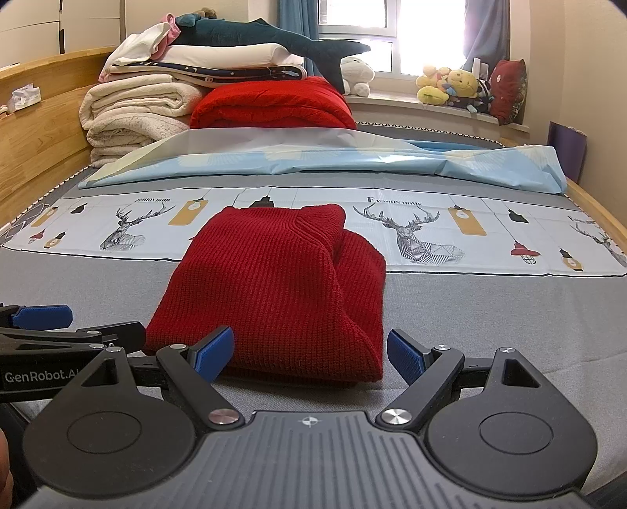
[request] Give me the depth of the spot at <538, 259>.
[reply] 44.6 centimetres.
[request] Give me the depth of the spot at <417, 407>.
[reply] 6.0 centimetres.
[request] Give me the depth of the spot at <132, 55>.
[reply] 78.3 centimetres.
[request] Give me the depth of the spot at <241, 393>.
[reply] 27.4 centimetres.
